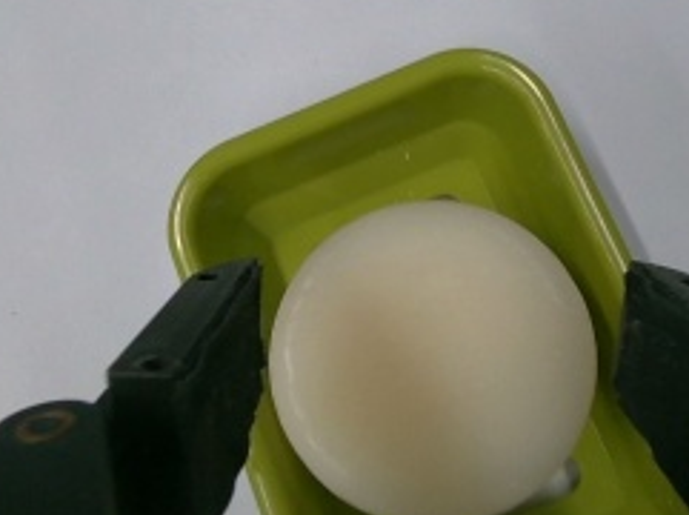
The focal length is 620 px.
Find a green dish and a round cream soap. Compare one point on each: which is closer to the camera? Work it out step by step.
Green dish: pixel (347, 184), depth ≈ 16.0 cm
Round cream soap: pixel (433, 359), depth ≈ 9.5 cm
Depths: 9.5 < 16.0
Closer to the camera: round cream soap
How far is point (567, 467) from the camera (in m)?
0.148
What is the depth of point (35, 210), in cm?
18.3
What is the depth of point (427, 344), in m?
0.096
